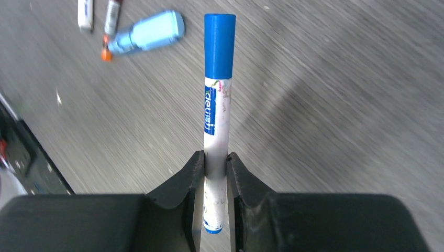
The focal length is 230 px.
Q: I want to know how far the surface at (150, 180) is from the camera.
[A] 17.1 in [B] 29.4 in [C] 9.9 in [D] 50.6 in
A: C
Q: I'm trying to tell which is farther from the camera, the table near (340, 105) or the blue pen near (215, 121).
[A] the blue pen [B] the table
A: B
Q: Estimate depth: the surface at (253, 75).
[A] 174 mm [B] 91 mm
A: A
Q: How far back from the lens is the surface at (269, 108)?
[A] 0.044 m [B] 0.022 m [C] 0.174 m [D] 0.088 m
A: C
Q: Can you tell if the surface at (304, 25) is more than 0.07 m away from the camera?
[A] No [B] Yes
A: B
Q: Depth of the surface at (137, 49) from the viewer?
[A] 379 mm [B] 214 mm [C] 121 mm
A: B
